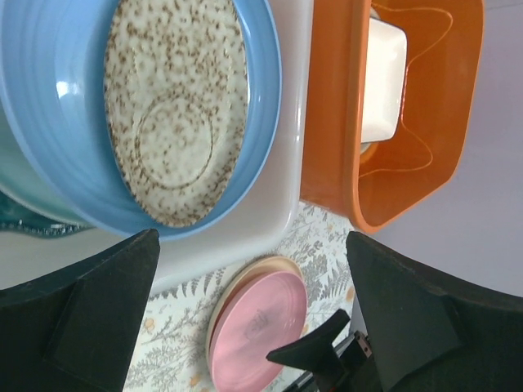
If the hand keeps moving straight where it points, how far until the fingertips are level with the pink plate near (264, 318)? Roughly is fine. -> 0.09 m
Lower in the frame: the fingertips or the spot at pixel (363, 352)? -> The spot at pixel (363, 352)
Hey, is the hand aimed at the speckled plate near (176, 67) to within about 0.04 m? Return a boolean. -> False
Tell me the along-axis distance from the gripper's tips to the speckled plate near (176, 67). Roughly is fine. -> 0.12 m
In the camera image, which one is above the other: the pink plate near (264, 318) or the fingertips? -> The fingertips
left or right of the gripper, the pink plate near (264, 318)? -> Right
